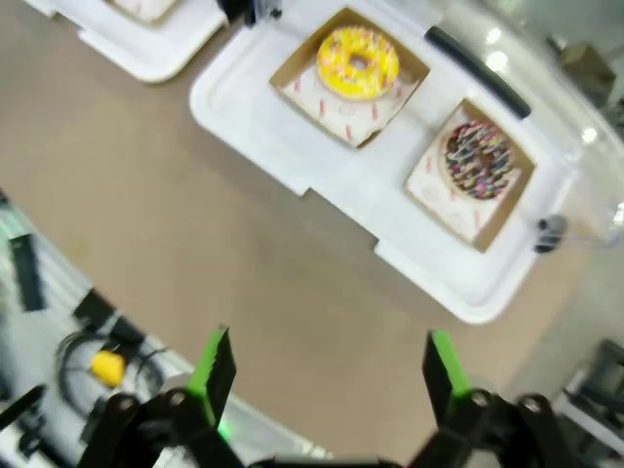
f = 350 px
- Compared with pixel column 458, row 155, is pixel column 101, row 406 closer to the camera? Write 1 for yes and 0 for no.
- 0
- Find the depth of pixel column 375, row 300. Roughly is fine.
- 42 centimetres
- Now find how far pixel column 407, row 313 is from pixel column 458, row 155. Roughly is fine.
- 20 centimetres
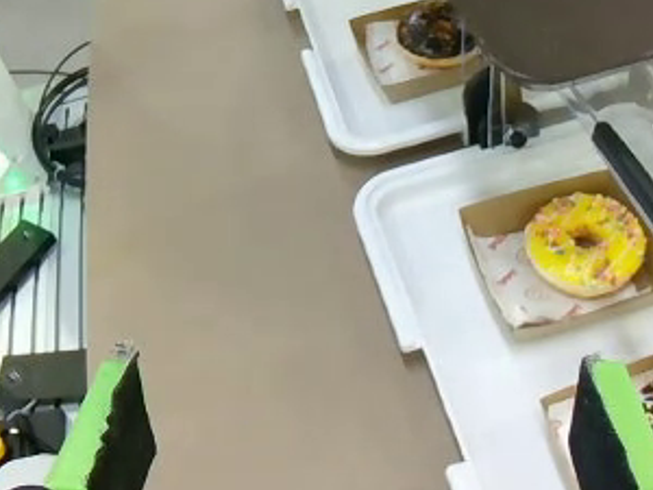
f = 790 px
- Compared with pixel column 129, row 305, is pixel column 57, row 221 closer to the camera? Write 1 for yes and 0 for no.
- 0
- Find the depth of pixel column 495, row 242. Roughly is fine.
- 64 centimetres
- Now find how far pixel column 127, row 225 is from pixel column 129, row 305. Roughly is fine.
- 10 centimetres
